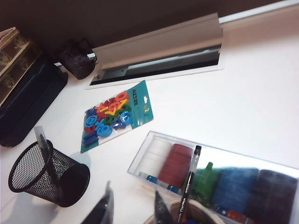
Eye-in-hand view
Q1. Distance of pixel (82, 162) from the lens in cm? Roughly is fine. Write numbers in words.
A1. Forty-four centimetres.

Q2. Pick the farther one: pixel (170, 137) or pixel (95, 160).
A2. Pixel (95, 160).

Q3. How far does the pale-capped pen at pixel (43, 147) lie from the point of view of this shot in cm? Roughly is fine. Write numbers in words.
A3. Thirty-five centimetres.

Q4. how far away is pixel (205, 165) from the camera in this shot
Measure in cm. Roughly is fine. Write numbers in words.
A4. Twenty-seven centimetres.

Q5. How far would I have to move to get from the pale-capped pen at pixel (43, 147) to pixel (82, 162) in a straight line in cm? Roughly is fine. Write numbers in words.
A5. Ten centimetres.

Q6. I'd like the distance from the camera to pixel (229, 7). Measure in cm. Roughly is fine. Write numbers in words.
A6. Forty-five centimetres.

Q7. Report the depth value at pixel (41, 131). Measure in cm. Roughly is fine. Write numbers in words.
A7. Thirty-five centimetres.

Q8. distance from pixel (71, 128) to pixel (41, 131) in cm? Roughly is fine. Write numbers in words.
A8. Eighteen centimetres.

